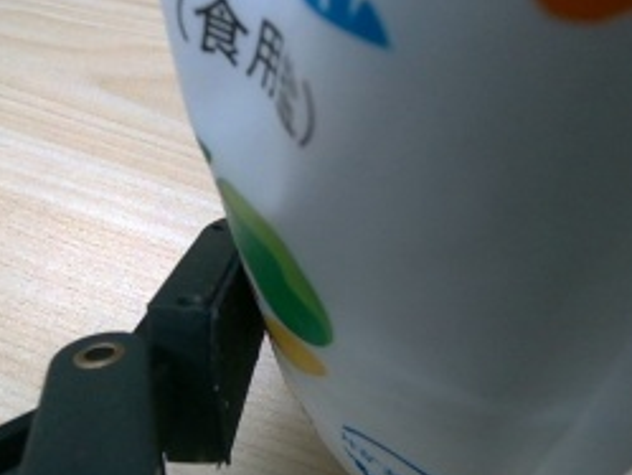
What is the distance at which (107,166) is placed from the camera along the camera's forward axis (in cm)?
16.5

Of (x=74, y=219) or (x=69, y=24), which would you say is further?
(x=69, y=24)

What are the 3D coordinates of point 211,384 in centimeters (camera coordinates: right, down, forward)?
(-1.4, 2.0, 7.5)

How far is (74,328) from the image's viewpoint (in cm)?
13.2

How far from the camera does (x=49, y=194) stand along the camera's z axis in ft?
0.521

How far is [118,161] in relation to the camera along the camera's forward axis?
0.167 meters

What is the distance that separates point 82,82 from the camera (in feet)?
0.628

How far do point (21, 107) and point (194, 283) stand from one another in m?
0.139

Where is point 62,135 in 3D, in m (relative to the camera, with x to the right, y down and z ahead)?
(-0.078, -0.031, 0.174)

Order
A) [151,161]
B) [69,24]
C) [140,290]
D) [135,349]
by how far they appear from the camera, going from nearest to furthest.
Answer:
[135,349]
[140,290]
[151,161]
[69,24]

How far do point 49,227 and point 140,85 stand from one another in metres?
0.064

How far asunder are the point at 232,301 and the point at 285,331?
0.013 meters

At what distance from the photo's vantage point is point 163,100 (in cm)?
18.5

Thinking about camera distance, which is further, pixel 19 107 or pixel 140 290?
pixel 19 107

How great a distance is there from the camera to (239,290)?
8.3 centimetres

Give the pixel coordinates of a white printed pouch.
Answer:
(526, 168)

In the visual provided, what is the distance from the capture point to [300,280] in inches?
2.39

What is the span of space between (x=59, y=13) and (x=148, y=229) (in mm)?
124
